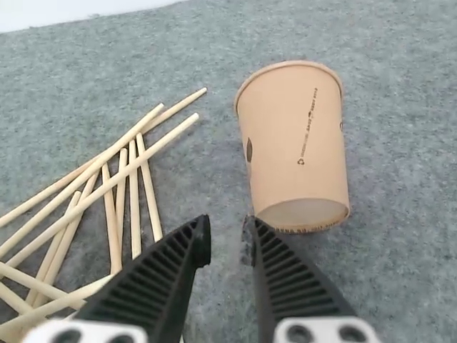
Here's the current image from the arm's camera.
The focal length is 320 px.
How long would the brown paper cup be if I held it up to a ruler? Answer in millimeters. Around 102 mm.
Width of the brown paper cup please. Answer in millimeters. Around 58 mm.
